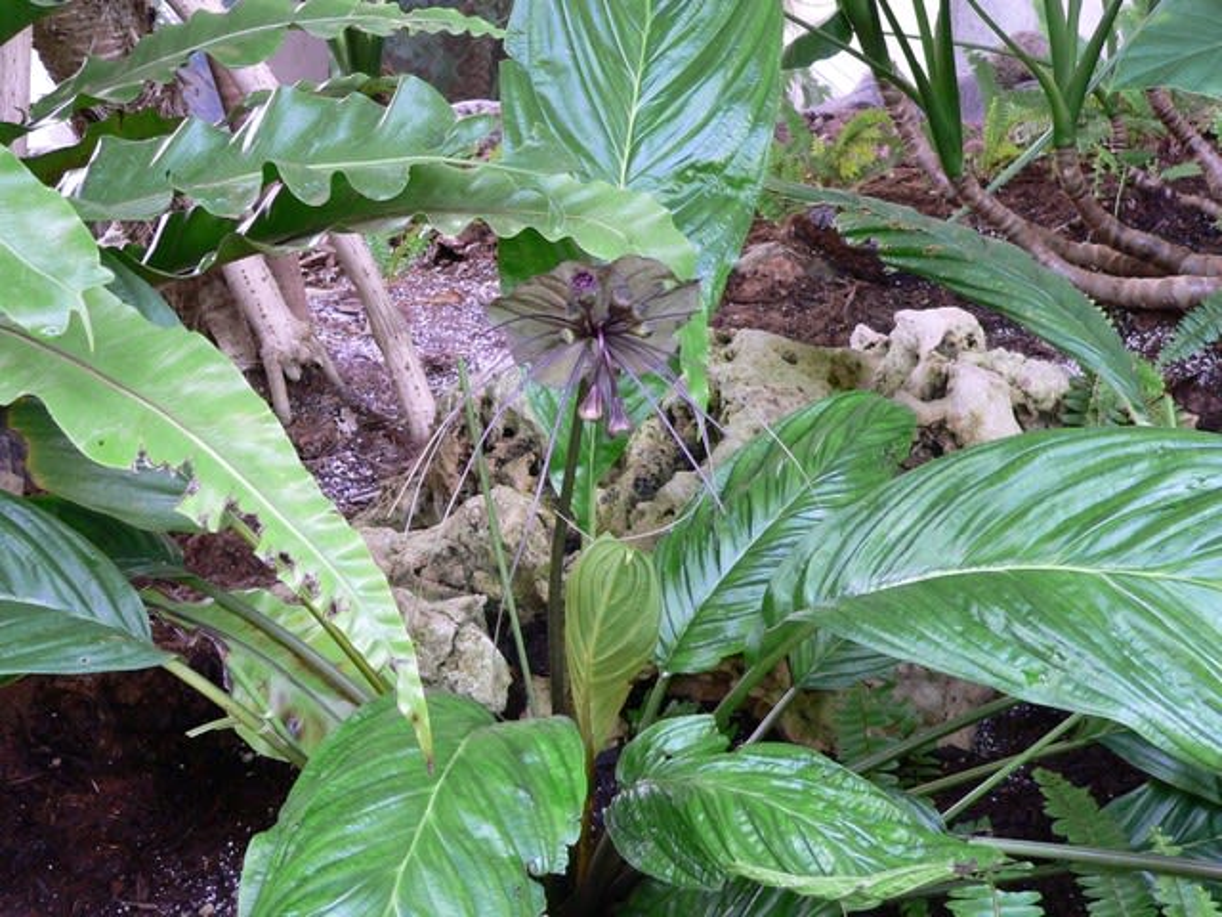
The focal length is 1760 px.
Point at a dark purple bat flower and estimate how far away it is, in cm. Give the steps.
Position in the image: (596, 329)
Edge pixels: (510, 342), (695, 308)
Apparent span = √((695 - 510)² + (342 - 308)²) = 188 px
True span ≈ 16.1 cm
Distance = focal length · true span / apparent span = 1760 · 16.1 / 188 = 150.7 cm
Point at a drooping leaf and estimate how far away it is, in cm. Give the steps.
Position in the image: (770, 820)
Edge pixels: (621, 786), (999, 858)
Apparent span = √((999 - 621)² + (858 - 786)²) = 385 px
True span ≈ 32.4 cm
Distance = focal length · true span / apparent span = 1760 · 32.4 / 385 = 148.1 cm
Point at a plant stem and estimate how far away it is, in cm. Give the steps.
Position in the image: (497, 535)
Edge pixels: (463, 360), (535, 715)
Apparent span = √((535 - 463)² + (715 - 360)²) = 362 px
True span ≈ 37.6 cm
Distance = focal length · true span / apparent span = 1760 · 37.6 / 362 = 182.8 cm
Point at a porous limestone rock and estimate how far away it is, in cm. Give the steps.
Position in the image: (961, 377)
Edge pixels: (852, 337), (1054, 411)
Apparent span = √((1054 - 852)² + (411 - 337)²) = 215 px
True span ≈ 27.3 cm
Distance = focal length · true span / apparent span = 1760 · 27.3 / 215 = 223.5 cm
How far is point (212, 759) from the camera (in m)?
2.06
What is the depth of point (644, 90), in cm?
191.8
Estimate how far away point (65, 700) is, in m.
2.05
